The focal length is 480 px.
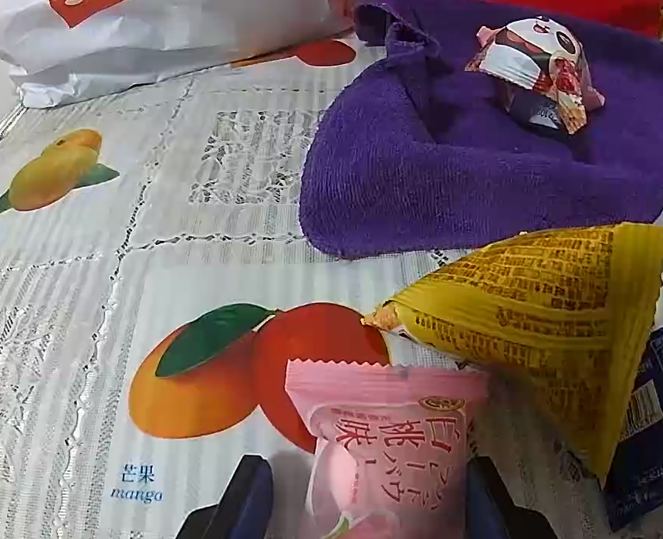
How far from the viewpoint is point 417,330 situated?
125 mm

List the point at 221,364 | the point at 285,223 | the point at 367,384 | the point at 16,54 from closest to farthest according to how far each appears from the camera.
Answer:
the point at 367,384
the point at 221,364
the point at 285,223
the point at 16,54

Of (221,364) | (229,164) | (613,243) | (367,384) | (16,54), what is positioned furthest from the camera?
(16,54)

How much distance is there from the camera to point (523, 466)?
11.5cm

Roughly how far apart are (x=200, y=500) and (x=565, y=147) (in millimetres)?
215

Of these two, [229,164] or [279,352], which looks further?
[229,164]

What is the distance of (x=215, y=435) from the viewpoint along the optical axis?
0.412ft

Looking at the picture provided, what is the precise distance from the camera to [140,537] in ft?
0.35

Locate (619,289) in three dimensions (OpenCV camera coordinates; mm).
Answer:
(56, 2, 81)

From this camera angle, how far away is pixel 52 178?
0.22 meters

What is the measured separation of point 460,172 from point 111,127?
0.665 ft

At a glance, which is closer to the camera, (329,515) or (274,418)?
(329,515)

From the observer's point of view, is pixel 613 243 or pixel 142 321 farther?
pixel 142 321

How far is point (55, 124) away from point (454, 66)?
25.2 centimetres

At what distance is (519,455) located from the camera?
117mm

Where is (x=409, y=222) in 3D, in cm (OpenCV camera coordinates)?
(2.6, -1.6, 15.8)

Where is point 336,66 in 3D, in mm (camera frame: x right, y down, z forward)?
(1, -128, 278)

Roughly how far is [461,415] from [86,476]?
109 mm

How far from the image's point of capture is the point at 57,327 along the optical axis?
155 mm

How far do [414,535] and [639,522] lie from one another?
0.07 metres

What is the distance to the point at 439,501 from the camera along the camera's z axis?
9.1 centimetres

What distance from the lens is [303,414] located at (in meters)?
0.12

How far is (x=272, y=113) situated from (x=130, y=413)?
0.17m
